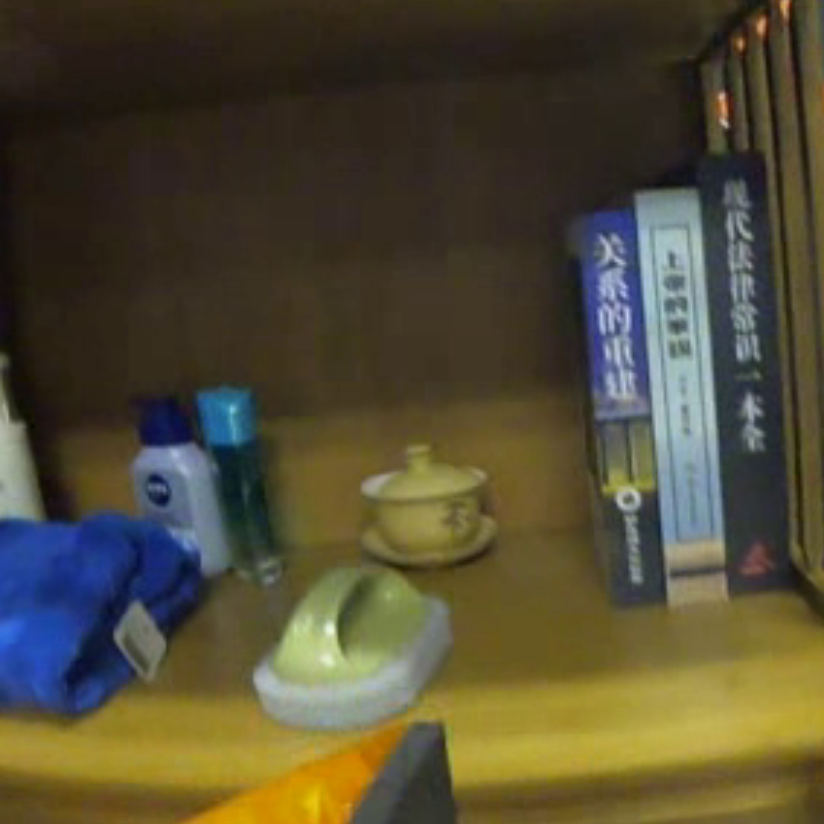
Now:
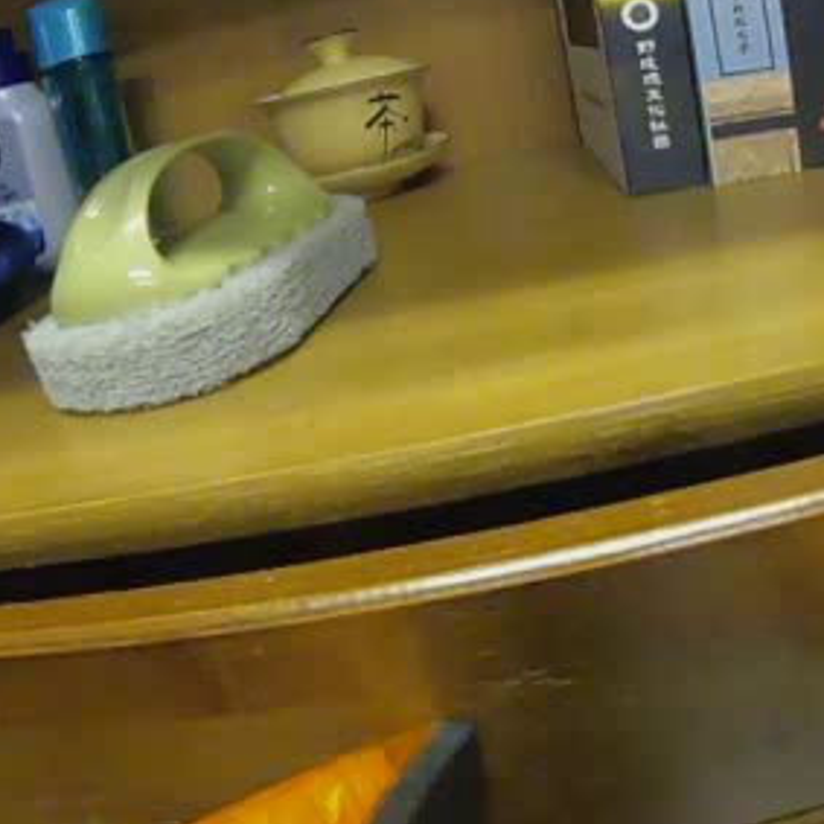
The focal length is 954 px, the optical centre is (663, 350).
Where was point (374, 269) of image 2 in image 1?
[452, 650]
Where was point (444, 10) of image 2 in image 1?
[500, 426]
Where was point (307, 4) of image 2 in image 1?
[401, 407]
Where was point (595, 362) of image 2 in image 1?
[576, 745]
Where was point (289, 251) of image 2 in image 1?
[410, 651]
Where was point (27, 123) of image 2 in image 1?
[192, 477]
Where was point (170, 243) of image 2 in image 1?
[346, 643]
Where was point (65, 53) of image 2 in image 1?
[226, 439]
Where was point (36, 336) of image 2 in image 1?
[262, 681]
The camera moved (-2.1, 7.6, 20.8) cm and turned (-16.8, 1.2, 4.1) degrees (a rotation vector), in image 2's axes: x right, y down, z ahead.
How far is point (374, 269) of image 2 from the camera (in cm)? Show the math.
Match in image 1: (452, 650)
Lens distortion: too large to triangulate
Depth by eye ≈ 30.7 cm
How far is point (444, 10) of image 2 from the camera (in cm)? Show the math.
Match in image 1: (500, 426)
Lens distortion: too large to triangulate
Depth by eye ≈ 48.6 cm
